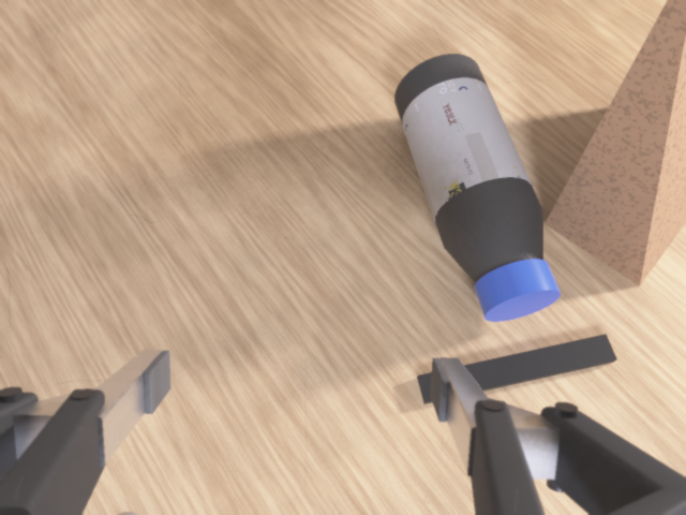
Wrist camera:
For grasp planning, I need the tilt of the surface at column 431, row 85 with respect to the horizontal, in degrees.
Approx. 24 degrees.
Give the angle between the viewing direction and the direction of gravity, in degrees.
Approx. 26 degrees.
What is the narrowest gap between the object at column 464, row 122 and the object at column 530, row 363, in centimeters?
Approx. 1.4 cm.
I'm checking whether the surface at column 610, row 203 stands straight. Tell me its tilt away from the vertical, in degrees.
Approx. 0 degrees.
